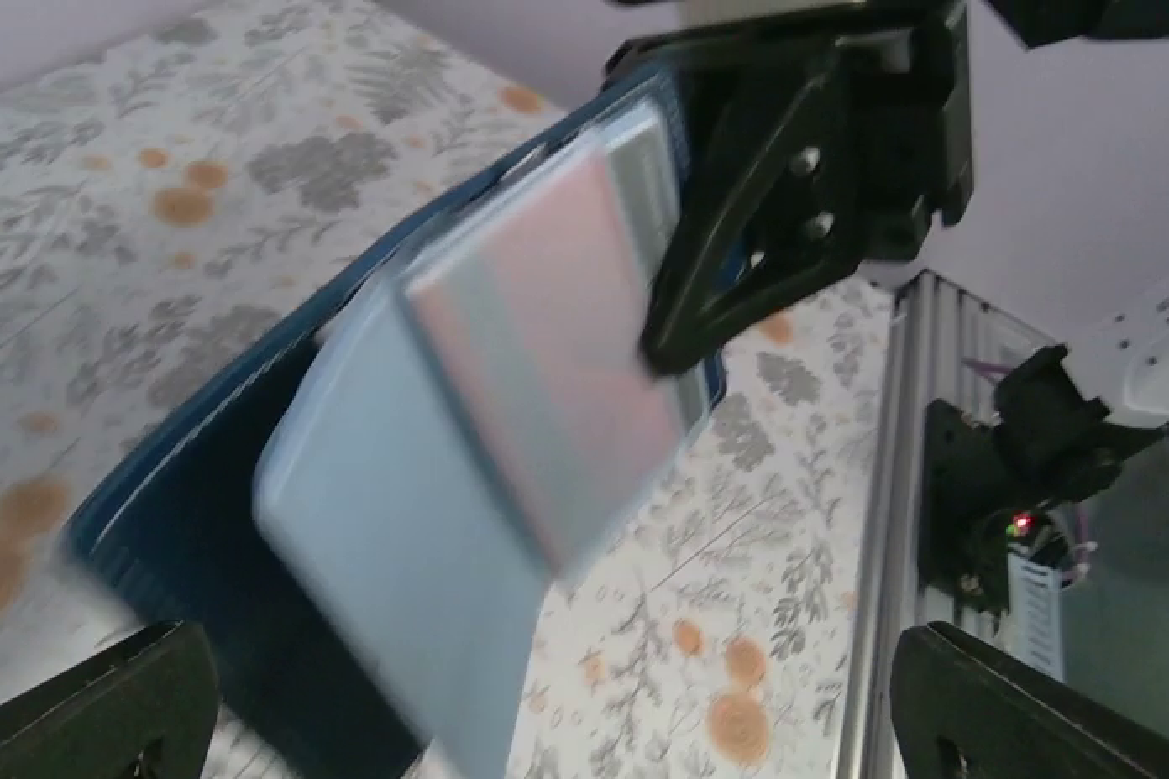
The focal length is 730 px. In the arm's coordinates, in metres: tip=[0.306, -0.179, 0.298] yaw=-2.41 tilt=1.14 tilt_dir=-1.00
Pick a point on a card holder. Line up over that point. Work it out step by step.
Card holder: at (163, 536)
Going straight down, the gripper lands at: (464, 756)
Gap right in the image ≈ -0.055 m
Gap up in the image ≈ 0.018 m
Image right, in the arm's axes = (cos(yaw), sin(yaw)) = (cos(-2.41), sin(-2.41)) = (-0.744, -0.668)
Image up, in the arm's axes = (-sin(yaw), cos(yaw)) = (0.668, -0.744)
Move = gap right × image right + gap up × image up = -0.055 × (-0.744, -0.668) + 0.018 × (0.668, -0.744) = (0.053, 0.023) m
Target = tip + move = (0.306, -0.179) + (0.053, 0.023) = (0.359, -0.156) m
Distance to move = √(0.053² + 0.023²) = 0.058 m
Lined up before moving (within 0.02 m)? 0.058 ≥ 0.02, so no
